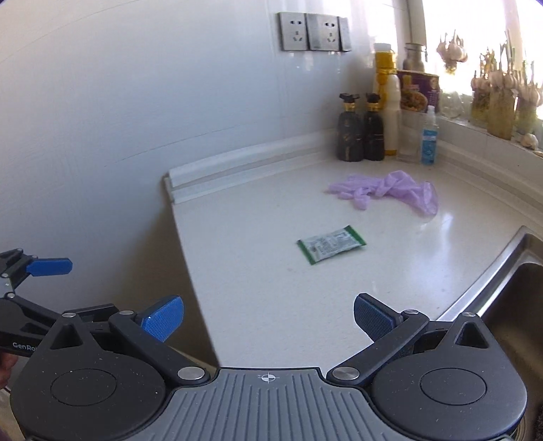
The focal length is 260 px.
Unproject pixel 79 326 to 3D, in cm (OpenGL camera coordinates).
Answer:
(-6.5, -3.5, -6.6)

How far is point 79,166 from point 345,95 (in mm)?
546

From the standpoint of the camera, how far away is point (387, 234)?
33.0cm

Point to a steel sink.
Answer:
(515,289)

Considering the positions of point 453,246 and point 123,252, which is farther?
point 123,252

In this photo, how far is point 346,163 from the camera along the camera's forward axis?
56.4cm

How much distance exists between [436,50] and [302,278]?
2.026 feet

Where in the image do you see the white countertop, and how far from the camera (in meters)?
(268, 271), 0.297 meters

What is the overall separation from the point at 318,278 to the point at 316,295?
2.5 centimetres

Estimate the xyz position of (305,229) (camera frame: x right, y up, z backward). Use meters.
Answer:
(0.046, -0.012, -0.362)

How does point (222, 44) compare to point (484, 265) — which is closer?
point (484, 265)

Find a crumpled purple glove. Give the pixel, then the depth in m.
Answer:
[392,188], 0.412 m

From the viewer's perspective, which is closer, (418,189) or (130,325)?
(130,325)

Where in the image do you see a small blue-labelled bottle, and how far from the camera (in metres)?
[429,137], 0.484 metres

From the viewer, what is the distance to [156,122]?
42.0 cm

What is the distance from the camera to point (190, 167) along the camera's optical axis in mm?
480

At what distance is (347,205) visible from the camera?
40.6 cm

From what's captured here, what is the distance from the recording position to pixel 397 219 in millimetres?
356

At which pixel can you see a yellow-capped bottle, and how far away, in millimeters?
(386, 95), 506 millimeters

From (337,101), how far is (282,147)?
0.180 metres

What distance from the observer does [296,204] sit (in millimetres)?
424

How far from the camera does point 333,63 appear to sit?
0.509m
